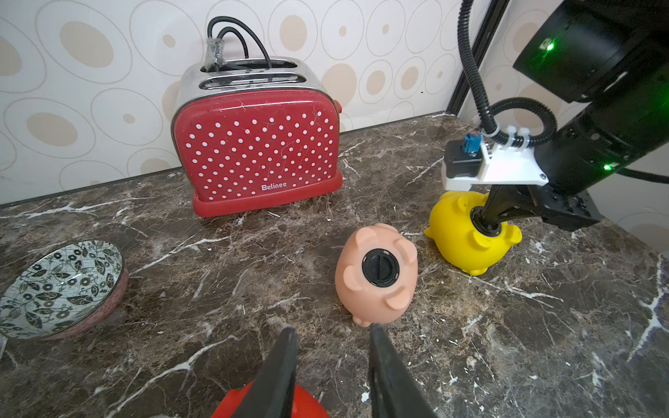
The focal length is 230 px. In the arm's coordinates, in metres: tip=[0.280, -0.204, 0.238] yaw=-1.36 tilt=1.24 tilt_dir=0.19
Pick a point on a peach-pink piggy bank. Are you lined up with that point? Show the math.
Peach-pink piggy bank: at (377, 264)
Where the gripper would land if it went straight down: (317, 412)
Error right in the picture ≈ 0.063 m
Error up in the picture ≈ 0.119 m
Picture right, in the arm's axes = (cos(yaw), sin(yaw)) = (cos(-1.36), sin(-1.36)) = (0.209, -0.978)
Picture up, in the arm's axes = (-sin(yaw), cos(yaw)) = (0.978, 0.209)
Move = error right × picture right + error up × picture up = 0.063 × (0.209, -0.978) + 0.119 × (0.978, 0.209) = (0.130, -0.037) m
New position = tip + move = (0.280, -0.204) + (0.130, -0.037) = (0.410, -0.241) m
Length of the move = √(0.130² + (-0.037)²) = 0.135 m
Lined up (within 0.02 m)? 0.135 ≥ 0.02, so no
